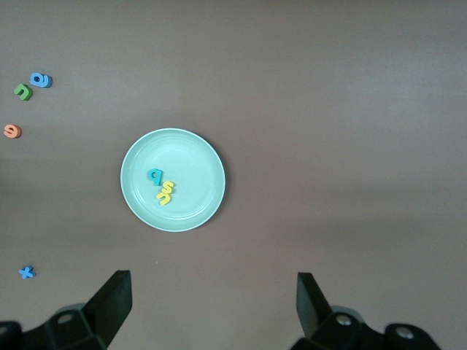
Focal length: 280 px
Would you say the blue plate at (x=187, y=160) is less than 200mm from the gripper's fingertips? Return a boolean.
false
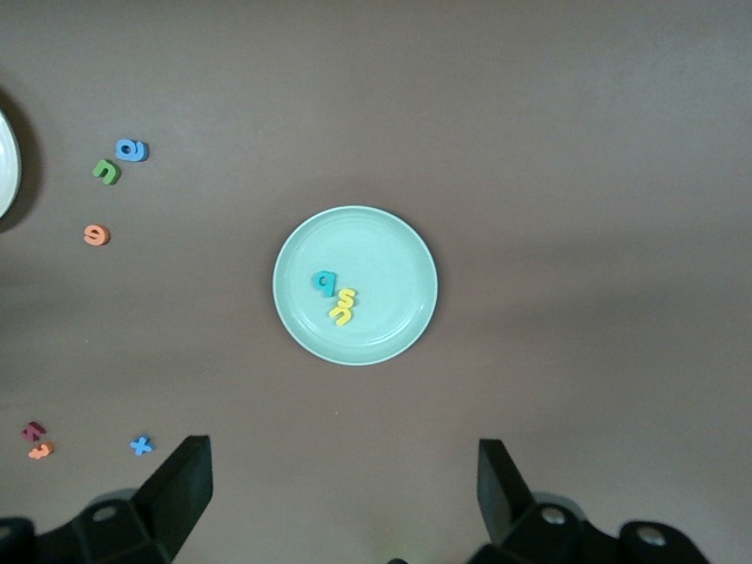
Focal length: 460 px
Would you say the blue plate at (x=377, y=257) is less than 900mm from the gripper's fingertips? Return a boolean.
true
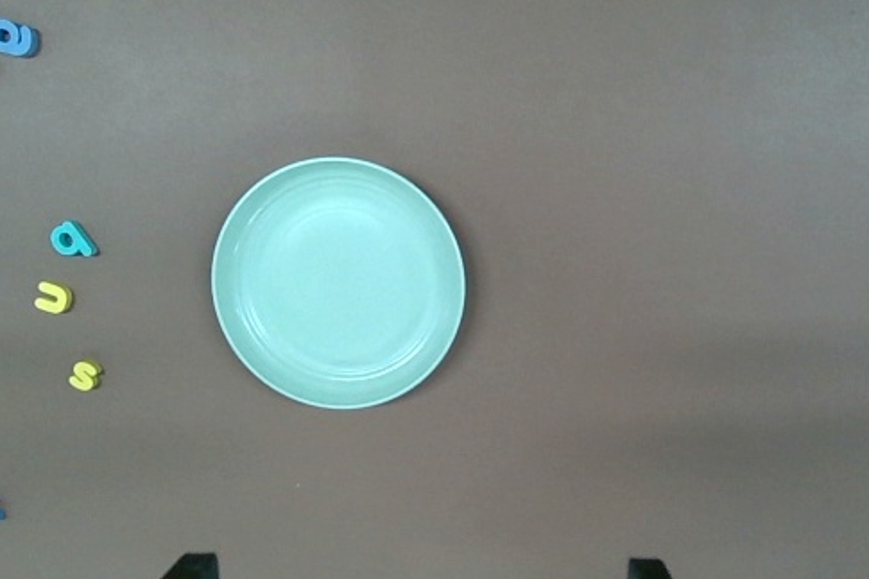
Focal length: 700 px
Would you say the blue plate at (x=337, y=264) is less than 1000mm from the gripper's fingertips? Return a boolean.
true
